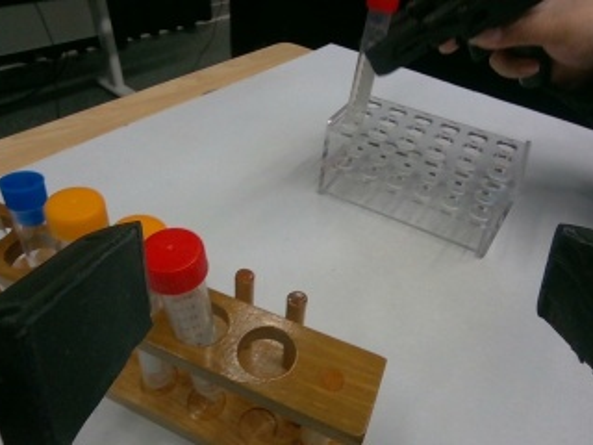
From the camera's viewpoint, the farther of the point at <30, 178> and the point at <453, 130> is the point at <453, 130>.
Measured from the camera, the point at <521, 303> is 29.3 centimeters away.
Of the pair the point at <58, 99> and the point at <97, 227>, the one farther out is the point at <58, 99>.
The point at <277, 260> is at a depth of 30.9 centimeters.
